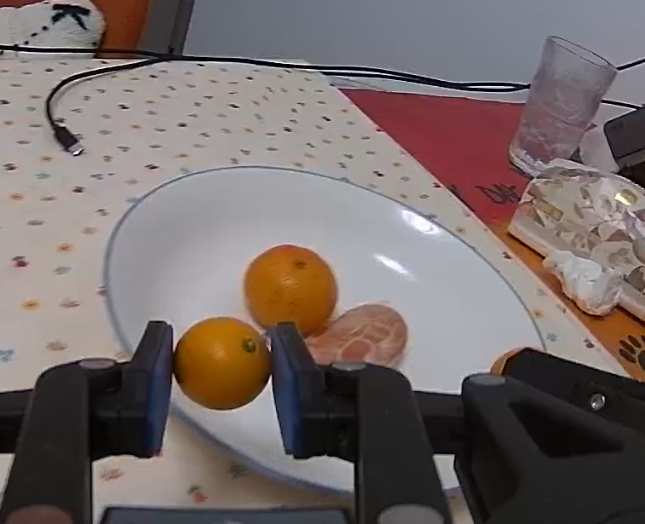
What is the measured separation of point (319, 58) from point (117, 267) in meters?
1.179

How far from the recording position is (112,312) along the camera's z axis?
221 millimetres

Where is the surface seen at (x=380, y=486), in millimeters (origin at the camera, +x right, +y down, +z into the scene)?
(8, 27, 74)

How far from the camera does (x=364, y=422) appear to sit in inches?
3.57

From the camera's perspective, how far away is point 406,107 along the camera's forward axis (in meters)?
0.619

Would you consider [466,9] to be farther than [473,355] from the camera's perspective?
Yes

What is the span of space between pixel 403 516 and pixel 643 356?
0.391 meters

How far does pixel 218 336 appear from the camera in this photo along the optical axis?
0.140 metres

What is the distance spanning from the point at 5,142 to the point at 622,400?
0.356 metres

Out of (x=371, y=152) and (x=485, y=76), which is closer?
(x=371, y=152)

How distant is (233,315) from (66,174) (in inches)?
5.61

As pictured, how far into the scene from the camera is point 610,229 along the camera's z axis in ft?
1.376

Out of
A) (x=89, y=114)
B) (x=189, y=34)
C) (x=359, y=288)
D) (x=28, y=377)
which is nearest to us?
(x=28, y=377)

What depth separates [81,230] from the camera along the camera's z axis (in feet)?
1.016

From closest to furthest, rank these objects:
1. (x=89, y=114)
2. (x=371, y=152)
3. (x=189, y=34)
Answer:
(x=89, y=114), (x=371, y=152), (x=189, y=34)

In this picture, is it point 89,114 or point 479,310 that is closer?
point 479,310

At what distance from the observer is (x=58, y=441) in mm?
77

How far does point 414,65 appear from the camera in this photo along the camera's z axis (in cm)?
113.5

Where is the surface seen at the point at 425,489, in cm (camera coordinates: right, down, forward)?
(1.3, 2.7, 7.3)

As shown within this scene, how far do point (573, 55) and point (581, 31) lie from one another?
0.405 meters

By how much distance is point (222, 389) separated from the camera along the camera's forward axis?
139mm

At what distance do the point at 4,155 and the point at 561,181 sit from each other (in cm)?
37.5

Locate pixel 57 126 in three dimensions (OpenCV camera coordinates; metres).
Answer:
(-0.167, -0.084, 0.371)
